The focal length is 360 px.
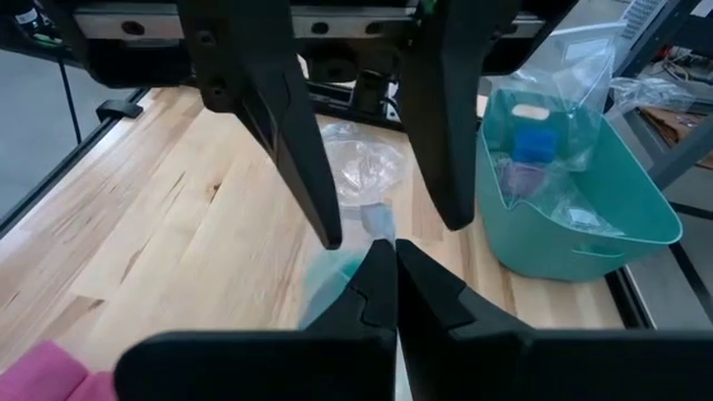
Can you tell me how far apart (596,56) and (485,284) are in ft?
1.158

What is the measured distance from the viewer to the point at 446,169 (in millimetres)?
124

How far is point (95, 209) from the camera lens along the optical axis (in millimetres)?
421

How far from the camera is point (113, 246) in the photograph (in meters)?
0.395

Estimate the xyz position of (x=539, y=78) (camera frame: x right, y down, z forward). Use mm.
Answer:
(266, -174, 512)

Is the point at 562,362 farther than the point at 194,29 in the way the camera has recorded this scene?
No

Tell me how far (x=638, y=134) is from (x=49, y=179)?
1956mm

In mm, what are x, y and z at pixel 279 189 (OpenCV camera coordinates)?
(-104, -14, 502)

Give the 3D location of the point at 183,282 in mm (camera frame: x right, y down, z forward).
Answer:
(-182, 88, 383)

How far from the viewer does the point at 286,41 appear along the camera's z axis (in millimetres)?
101

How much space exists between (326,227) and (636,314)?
511 millimetres

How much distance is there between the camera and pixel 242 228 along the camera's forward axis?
447 millimetres

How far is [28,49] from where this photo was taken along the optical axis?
59.9 cm

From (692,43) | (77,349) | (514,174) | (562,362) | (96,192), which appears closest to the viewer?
(562,362)

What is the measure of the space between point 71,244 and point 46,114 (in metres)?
1.504

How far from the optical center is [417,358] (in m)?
0.077

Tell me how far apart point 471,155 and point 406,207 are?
40.7 centimetres

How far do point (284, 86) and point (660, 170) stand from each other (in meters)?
1.775

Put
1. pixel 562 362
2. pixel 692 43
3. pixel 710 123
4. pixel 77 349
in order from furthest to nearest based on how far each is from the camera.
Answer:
pixel 692 43, pixel 710 123, pixel 77 349, pixel 562 362

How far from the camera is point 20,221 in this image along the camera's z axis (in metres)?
0.394

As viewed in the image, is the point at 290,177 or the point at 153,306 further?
the point at 153,306

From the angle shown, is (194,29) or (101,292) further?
(101,292)

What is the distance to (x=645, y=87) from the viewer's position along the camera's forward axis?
1568 millimetres
